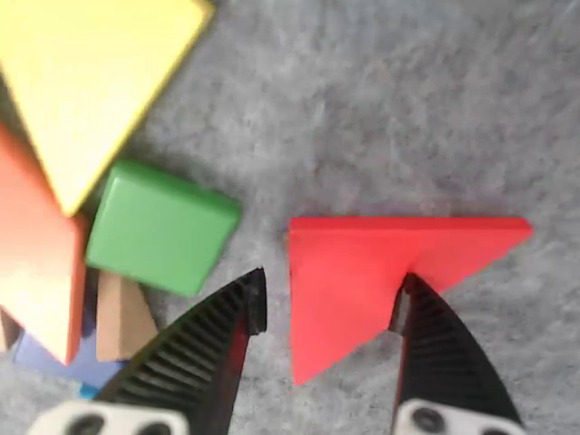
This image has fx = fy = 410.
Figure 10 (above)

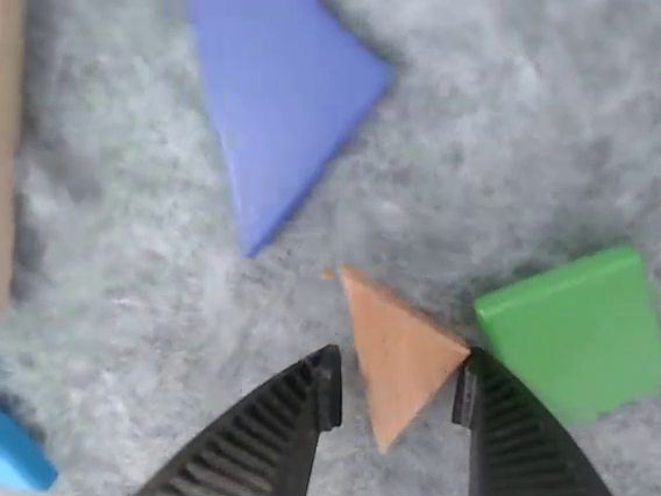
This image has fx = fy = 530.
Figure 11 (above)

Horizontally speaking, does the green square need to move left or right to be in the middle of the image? left
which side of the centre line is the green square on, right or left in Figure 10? left
